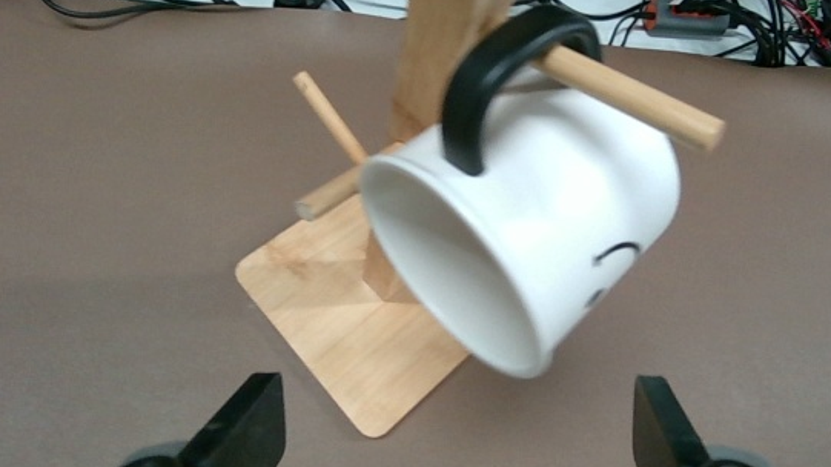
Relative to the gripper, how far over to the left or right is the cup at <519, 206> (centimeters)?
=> Looks like 1.8 cm to the right.
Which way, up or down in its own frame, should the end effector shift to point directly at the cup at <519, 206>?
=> You'd move up.
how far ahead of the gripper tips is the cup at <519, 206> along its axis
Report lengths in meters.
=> That'd be 0.025 m.
